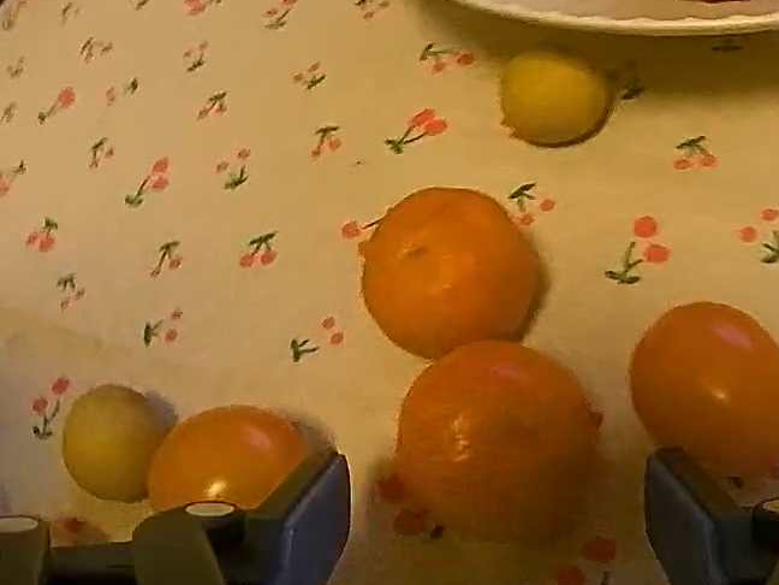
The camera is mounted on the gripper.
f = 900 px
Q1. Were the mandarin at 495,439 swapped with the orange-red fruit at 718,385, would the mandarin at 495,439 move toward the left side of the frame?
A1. No

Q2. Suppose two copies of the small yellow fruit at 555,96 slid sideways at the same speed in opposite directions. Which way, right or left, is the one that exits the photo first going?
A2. Right

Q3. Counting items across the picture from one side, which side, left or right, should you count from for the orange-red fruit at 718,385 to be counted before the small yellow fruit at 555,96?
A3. Right

